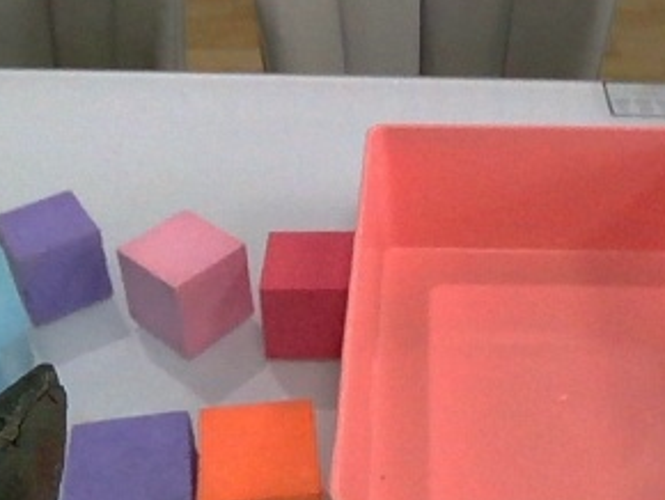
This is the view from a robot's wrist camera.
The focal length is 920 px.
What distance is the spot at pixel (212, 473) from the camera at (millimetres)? About 447 mm.
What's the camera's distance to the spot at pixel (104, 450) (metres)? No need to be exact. The spot at pixel (104, 450) sits about 0.46 m away.
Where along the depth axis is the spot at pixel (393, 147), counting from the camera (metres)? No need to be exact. Depth: 0.63 m.
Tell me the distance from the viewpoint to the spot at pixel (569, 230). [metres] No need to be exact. I'd say 0.66 m.
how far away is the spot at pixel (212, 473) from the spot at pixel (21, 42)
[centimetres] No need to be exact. Just about 99 cm.
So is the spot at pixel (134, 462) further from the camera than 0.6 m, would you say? Nope
